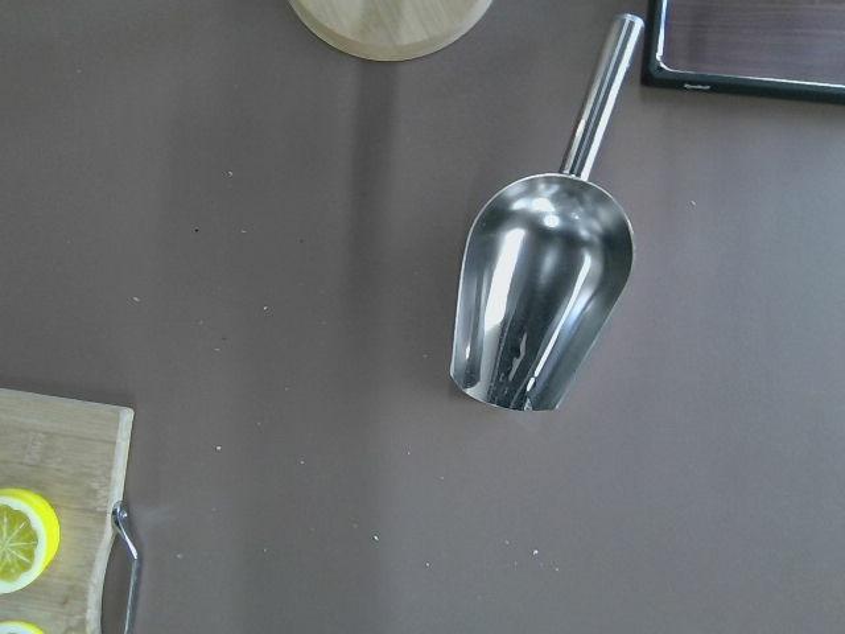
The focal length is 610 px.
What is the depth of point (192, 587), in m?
0.398
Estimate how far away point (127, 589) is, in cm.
39.8
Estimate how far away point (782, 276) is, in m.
0.393
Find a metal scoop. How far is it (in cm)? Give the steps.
Pixel: (541, 311)
Edge pixels: (511, 183), (633, 247)
Size in pixels = sqrt((633 - 511)**2 + (247 - 183)**2) = 138 px
Actual size ~ 7.9 cm
Depth = focal length * actual size / size in pixels = 610 * 7.9 / 138 = 34.9 cm
